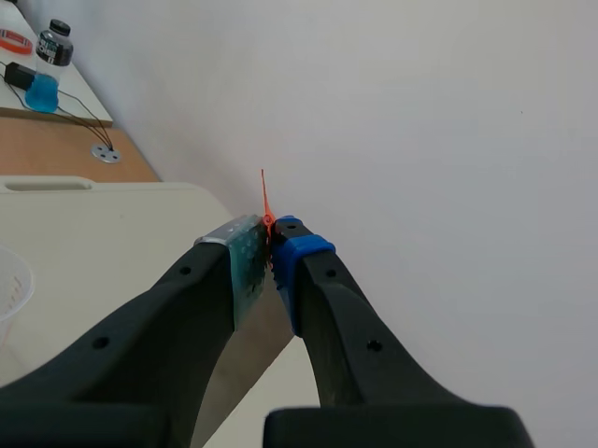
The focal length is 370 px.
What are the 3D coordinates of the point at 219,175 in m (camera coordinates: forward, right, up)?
(0.875, -0.205, 0.112)

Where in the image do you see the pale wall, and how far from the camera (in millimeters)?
[420, 112], 599 millimeters

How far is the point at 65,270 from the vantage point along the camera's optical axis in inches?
16.72

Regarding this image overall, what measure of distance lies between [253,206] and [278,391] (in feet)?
1.463

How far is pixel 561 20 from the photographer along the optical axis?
48.2cm

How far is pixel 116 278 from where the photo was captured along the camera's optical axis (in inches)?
17.95

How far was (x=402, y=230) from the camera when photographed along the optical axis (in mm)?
645

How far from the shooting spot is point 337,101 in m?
0.679

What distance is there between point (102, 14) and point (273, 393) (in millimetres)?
1152

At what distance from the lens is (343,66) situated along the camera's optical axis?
0.662 meters

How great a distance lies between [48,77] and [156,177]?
345mm

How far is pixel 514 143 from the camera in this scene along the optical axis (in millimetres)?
533

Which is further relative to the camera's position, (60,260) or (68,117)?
(68,117)

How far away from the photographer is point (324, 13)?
0.667 meters

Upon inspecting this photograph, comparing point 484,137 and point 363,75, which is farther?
point 363,75

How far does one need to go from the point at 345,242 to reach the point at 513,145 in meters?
0.328

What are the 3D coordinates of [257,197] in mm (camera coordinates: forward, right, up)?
(818, -106, 54)

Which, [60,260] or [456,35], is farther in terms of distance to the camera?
[456,35]
